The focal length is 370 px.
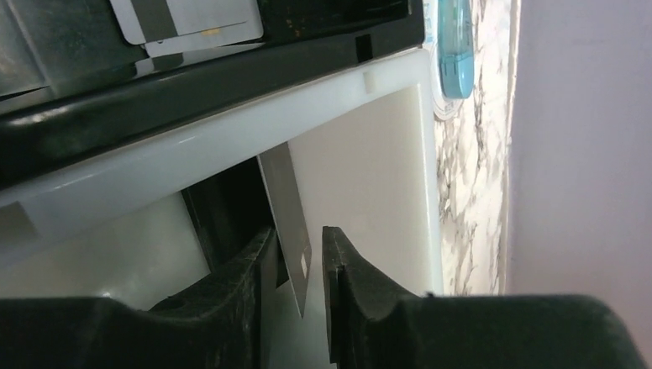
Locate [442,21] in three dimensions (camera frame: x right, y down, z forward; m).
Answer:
(0.086, -0.121, 0.271)

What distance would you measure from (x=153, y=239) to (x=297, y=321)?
0.095m

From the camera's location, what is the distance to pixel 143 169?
0.064 metres

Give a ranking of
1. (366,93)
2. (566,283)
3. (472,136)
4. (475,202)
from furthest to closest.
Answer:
(566,283), (475,202), (472,136), (366,93)

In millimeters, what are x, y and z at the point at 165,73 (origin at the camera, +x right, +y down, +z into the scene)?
(-29, -20, 65)

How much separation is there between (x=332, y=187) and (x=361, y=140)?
1.31 inches

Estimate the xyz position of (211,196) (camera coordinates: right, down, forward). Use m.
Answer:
(-0.049, 0.005, 0.155)

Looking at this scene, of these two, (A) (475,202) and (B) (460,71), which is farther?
(A) (475,202)

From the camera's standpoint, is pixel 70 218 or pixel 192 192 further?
pixel 192 192

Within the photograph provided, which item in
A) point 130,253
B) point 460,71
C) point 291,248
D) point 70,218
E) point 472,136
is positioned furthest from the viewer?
point 472,136

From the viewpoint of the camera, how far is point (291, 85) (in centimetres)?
8.6

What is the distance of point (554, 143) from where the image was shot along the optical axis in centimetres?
42.6

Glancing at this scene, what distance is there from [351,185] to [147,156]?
0.108m

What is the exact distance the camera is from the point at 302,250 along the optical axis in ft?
0.660

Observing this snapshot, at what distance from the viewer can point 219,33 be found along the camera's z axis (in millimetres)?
147

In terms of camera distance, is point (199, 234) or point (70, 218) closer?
point (70, 218)

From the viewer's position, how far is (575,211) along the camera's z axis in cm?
43.5

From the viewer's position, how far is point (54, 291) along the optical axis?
4.80 inches

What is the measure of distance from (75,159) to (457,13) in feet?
0.914

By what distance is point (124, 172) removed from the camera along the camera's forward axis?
2.42 inches

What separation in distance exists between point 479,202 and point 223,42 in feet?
1.088

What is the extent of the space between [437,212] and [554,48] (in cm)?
35.2

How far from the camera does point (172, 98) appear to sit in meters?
0.066
